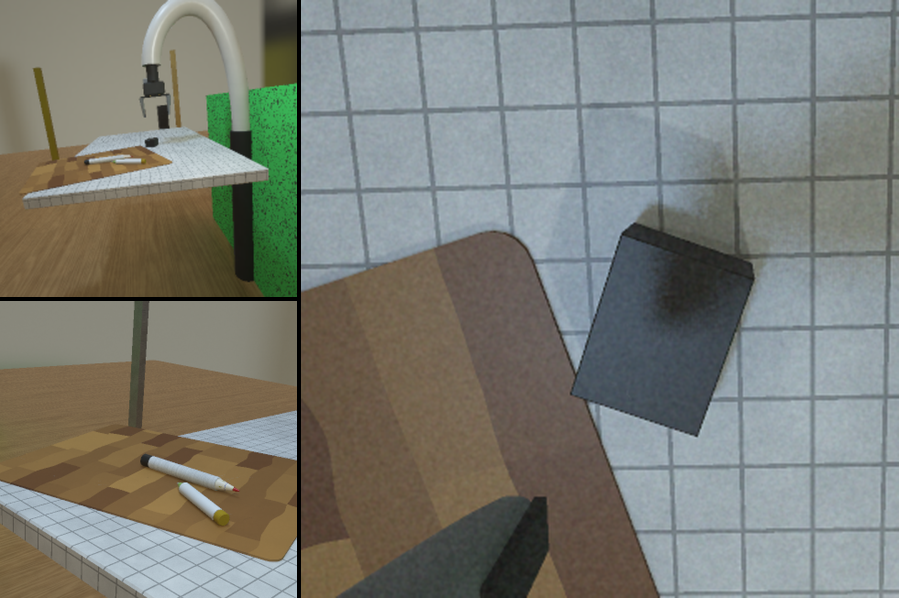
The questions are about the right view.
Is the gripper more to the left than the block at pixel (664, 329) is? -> no
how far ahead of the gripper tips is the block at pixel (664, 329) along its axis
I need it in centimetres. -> 8.4
